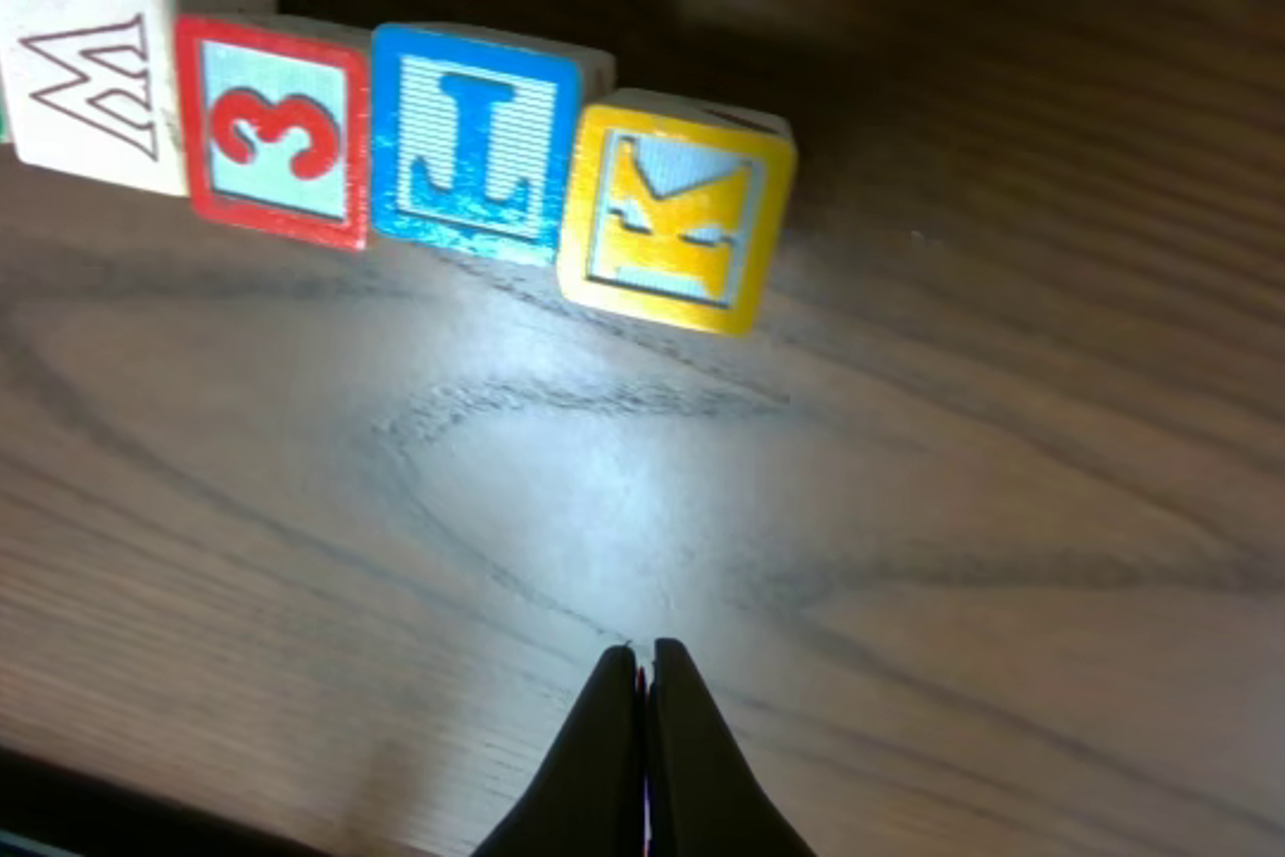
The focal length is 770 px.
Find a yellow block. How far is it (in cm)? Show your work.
Position in the image: (674, 213)
Endpoints: (569, 192), (779, 231)
Size in the image = √((779 - 569)² + (231 - 192)²) = 214 px
Real size ≈ 3.0 cm
Depth = focal length · real size / size in the image = 770 · 3.0 / 214 = 10.8 cm
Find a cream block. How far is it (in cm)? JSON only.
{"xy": [105, 96], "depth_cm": 11.3}
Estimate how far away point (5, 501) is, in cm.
19.5
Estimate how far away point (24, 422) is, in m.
0.18
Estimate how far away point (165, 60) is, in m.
0.11
